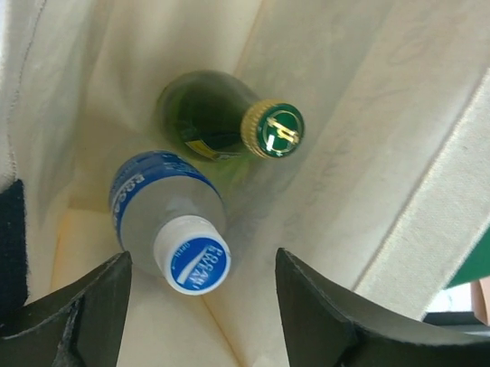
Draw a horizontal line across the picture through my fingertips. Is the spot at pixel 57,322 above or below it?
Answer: below
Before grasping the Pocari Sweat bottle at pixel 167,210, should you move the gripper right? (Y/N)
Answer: N
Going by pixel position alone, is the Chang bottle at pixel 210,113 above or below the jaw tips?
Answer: above
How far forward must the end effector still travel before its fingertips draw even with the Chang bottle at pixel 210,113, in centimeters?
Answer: 11
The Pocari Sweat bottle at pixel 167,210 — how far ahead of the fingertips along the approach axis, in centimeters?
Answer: 3
